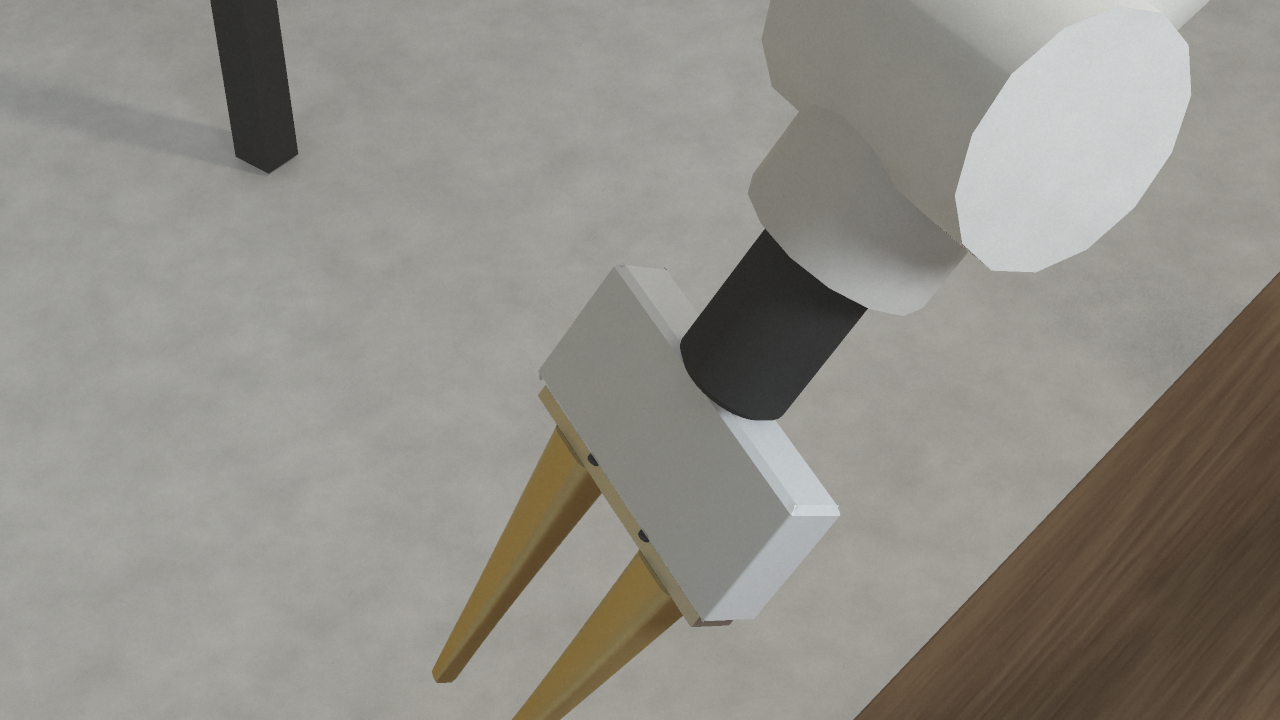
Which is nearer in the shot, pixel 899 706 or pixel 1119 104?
pixel 1119 104

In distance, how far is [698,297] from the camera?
91.04 inches

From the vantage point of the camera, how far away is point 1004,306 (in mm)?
2292

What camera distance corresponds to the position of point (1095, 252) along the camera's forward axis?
234.9 centimetres

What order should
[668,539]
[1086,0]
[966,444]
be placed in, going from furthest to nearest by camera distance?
[966,444], [668,539], [1086,0]

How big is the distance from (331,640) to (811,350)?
1296mm

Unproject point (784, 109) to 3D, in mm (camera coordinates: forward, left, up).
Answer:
(2538, -149, 259)

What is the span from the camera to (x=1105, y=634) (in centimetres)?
114.3

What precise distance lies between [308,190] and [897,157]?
5.922 ft

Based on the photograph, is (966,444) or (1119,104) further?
(966,444)

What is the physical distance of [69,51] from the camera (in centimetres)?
264.9

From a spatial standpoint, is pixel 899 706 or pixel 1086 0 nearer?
pixel 1086 0

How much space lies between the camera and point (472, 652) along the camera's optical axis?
86.5 cm

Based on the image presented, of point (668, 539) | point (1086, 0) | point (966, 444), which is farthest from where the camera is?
point (966, 444)

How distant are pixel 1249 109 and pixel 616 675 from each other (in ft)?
3.255

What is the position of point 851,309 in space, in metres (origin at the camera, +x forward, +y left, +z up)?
(0.750, -0.064, 0.015)

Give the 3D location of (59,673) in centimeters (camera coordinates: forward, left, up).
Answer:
(197.5, 46.6, -25.2)

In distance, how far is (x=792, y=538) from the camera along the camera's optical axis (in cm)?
76.0

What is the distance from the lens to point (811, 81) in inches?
28.37

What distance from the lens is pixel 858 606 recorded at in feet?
6.594

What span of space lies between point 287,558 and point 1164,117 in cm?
144.8

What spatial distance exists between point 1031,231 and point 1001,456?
57.23 inches

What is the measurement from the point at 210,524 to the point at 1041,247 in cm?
147.9
